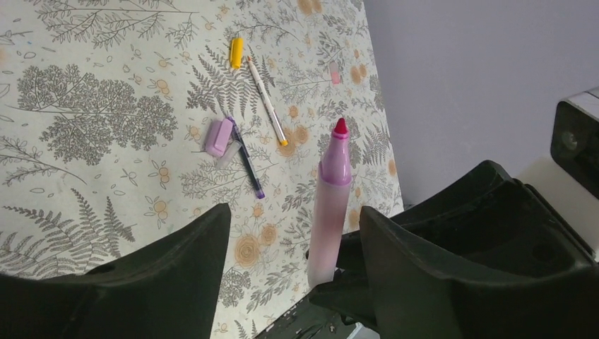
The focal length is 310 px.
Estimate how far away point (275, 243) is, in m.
0.430
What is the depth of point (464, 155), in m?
0.718
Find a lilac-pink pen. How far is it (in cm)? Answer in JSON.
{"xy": [333, 183], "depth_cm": 13.0}
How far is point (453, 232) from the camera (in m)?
0.178
